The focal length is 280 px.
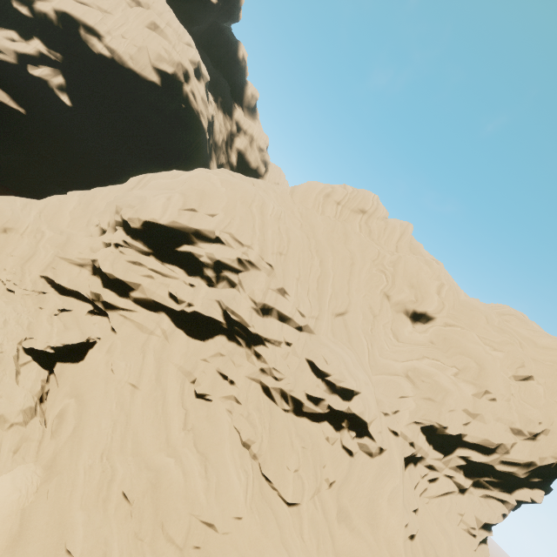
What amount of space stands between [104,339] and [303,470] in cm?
1524

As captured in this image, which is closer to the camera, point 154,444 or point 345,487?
point 154,444

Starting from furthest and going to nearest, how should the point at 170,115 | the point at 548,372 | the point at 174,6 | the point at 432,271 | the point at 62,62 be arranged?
the point at 174,6
the point at 170,115
the point at 62,62
the point at 432,271
the point at 548,372

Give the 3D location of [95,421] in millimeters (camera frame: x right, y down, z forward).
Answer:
(-9734, 7607, 14797)

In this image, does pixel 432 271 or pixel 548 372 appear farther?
pixel 432 271

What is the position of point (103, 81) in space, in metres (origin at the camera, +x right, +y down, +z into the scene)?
(-27.43, -30.83, 43.56)

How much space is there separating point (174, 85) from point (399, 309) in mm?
53276

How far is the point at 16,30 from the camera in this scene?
37781mm

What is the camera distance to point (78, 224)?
2538 centimetres

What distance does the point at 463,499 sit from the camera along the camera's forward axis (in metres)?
18.8

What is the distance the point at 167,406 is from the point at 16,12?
55731 mm

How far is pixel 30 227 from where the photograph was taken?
23.7 m

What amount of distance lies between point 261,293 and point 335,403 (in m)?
8.66

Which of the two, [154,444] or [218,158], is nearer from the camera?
[154,444]

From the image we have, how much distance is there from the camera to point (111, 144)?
4947cm

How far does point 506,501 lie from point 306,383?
15.7 m

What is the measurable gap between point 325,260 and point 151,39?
1938 inches

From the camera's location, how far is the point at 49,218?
2556 centimetres

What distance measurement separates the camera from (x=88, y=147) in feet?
155

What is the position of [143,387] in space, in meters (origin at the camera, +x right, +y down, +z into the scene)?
(-8.41, 6.78, 17.30)

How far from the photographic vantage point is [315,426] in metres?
18.7

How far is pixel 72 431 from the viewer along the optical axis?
551 inches

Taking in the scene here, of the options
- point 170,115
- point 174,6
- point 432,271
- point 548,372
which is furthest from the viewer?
point 174,6
